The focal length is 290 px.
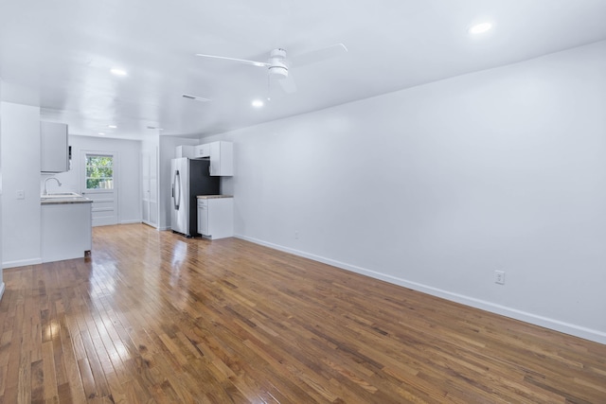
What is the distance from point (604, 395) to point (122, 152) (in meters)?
10.2

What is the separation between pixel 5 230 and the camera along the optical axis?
4.35 metres

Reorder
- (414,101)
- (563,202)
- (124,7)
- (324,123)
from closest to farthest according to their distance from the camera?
1. (124,7)
2. (563,202)
3. (414,101)
4. (324,123)

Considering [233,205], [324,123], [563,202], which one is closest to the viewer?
[563,202]

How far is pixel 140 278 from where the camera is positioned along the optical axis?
13.0ft

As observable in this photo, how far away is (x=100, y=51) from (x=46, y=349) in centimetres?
258

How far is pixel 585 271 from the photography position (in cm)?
258

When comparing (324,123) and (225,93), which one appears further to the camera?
(324,123)

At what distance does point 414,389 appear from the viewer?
193 cm

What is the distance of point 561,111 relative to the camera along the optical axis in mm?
2650

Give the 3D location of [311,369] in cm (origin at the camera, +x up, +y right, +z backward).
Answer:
(-122, 7, -212)

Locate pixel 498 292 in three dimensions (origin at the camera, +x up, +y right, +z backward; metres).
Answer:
(-0.95, 2.04, -3.04)

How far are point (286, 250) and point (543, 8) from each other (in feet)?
15.1

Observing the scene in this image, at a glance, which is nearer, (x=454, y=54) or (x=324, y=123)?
(x=454, y=54)

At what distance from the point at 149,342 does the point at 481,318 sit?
3.12 m

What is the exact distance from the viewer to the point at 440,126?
3426mm

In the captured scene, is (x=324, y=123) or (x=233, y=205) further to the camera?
(x=233, y=205)

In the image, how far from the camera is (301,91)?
3.80m

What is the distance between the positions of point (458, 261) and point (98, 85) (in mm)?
4806

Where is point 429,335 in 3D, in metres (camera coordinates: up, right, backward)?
(-1.19, 1.13, -2.61)

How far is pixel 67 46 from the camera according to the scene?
2590mm

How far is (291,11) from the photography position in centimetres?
205

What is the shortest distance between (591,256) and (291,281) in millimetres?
3083
